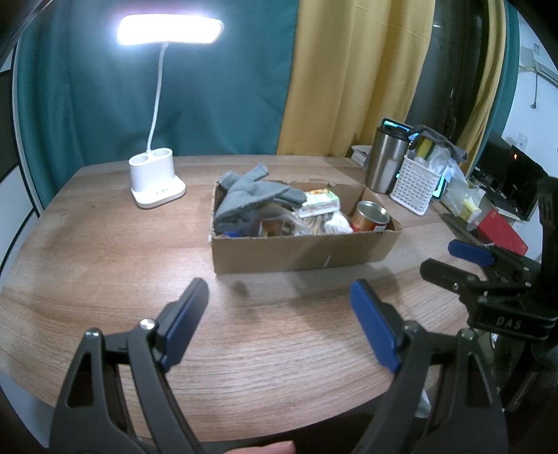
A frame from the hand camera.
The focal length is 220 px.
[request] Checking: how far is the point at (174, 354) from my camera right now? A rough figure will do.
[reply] Around 7 cm
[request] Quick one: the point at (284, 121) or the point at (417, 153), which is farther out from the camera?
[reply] The point at (284, 121)
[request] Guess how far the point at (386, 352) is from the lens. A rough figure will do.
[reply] Around 7 cm
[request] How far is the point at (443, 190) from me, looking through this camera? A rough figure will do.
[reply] Around 48 cm
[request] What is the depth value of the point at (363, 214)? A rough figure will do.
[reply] Around 28 cm
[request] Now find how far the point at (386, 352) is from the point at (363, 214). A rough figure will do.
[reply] Around 24 cm
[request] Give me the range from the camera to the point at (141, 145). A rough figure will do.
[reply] Around 45 cm
